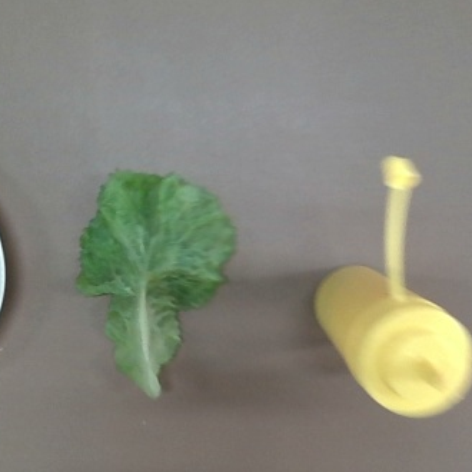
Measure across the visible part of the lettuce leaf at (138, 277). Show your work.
True span ≈ 13.8 cm
Endpoints: (106, 334), (191, 185)
Span in the image = √((191 - 106)² + (334 - 185)²) = 172 px
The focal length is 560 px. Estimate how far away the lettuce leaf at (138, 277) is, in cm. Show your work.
Depth = focal length × true span / span in the image = 560 × 13.8 / 172 = 44.9 cm
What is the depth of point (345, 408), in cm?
47.8
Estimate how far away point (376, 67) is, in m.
0.417
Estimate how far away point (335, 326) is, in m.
0.371
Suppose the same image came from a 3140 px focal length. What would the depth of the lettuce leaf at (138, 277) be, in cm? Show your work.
Depth = focal length × true span / span in the image = 3140 × 13.8 / 172 = 251.9 cm
